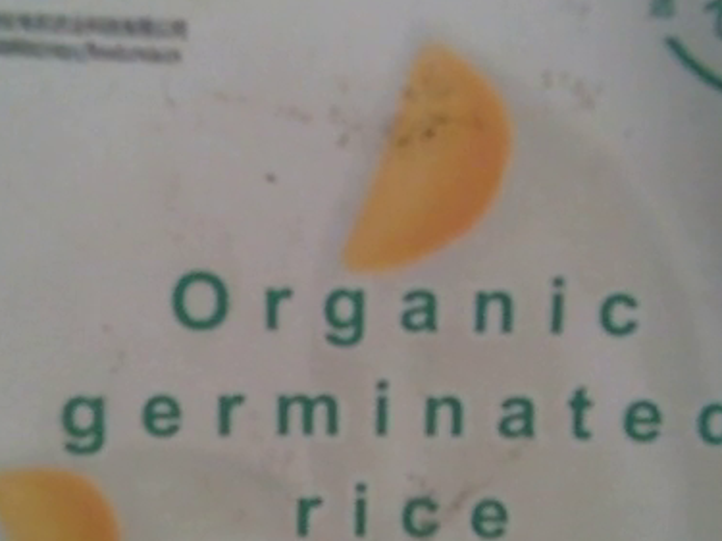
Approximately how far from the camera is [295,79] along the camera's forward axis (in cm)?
9.5

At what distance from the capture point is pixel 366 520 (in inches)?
3.72

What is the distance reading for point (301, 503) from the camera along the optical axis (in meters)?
0.094

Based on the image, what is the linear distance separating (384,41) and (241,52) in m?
0.018

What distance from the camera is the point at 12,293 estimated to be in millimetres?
94

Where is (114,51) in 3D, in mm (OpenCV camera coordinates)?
(-30, -27, 94)

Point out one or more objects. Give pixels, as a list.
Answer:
- white rice label [380, 312]

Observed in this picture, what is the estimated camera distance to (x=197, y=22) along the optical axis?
9.4cm

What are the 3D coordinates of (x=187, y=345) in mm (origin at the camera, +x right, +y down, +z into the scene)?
(-21, 9, 94)

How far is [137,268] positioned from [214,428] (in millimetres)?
22

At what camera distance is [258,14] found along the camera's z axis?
0.094m

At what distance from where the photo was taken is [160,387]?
0.094m

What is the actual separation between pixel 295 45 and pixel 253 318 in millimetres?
34

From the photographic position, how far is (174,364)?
0.094 m

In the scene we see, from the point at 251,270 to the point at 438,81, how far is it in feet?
0.108
